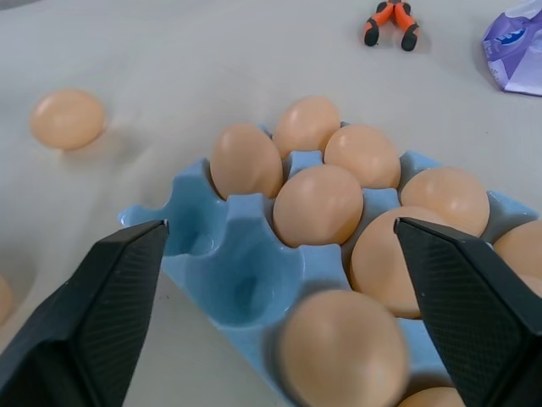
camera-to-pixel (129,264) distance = 73 millimetres
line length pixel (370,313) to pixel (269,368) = 41 millimetres
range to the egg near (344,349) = 114 millimetres
